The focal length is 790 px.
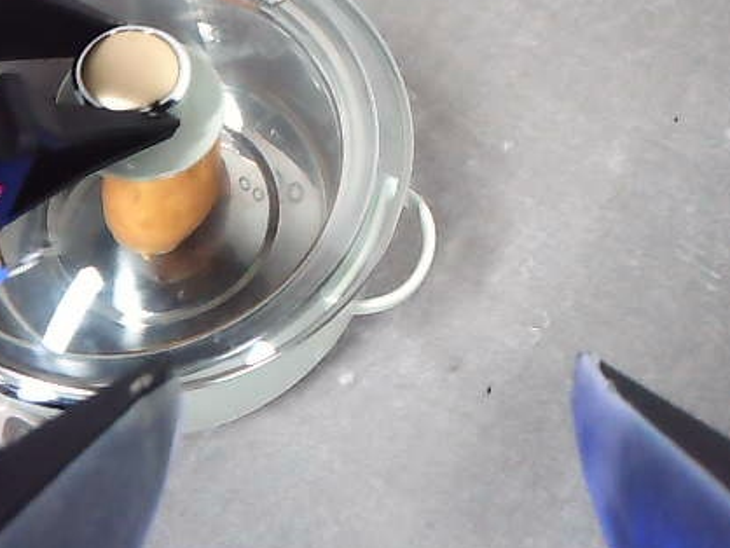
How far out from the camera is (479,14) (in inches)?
22.15

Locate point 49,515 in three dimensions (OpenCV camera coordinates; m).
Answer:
(-0.034, 0.026, 0.088)

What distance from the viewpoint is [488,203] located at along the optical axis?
1.686 feet

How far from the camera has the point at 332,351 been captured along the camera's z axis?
1.566 ft

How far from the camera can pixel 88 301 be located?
1.341 ft

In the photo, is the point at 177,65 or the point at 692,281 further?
the point at 692,281

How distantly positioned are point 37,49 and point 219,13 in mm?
109

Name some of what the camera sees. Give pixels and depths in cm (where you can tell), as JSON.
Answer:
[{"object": "orange-brown potato", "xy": [159, 206], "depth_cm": 39.5}, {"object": "lid", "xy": [315, 102], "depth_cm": 40.6}, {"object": "pot", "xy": [264, 377]}]

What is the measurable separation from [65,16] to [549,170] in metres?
0.325

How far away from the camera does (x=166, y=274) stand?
43.6cm

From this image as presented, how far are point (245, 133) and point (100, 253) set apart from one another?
10.5 cm

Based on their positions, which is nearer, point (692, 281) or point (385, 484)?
point (385, 484)

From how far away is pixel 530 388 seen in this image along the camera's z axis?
47.5cm

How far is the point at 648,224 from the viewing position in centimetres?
51.4

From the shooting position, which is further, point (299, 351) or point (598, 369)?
point (299, 351)

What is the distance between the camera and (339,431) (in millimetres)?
462

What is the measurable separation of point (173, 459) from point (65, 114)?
0.756 feet

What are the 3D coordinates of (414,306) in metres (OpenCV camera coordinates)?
(0.031, 0.020, 0.489)
